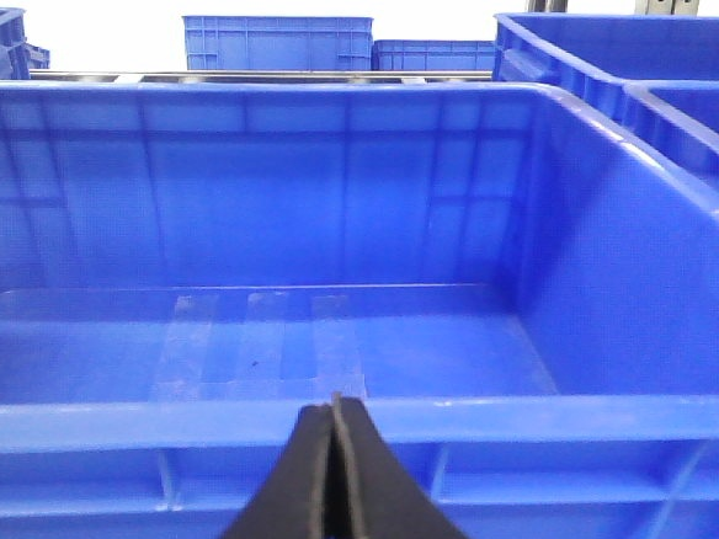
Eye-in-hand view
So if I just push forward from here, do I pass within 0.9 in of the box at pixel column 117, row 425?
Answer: no
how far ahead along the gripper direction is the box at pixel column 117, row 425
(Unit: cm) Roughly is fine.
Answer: approx. 3 cm
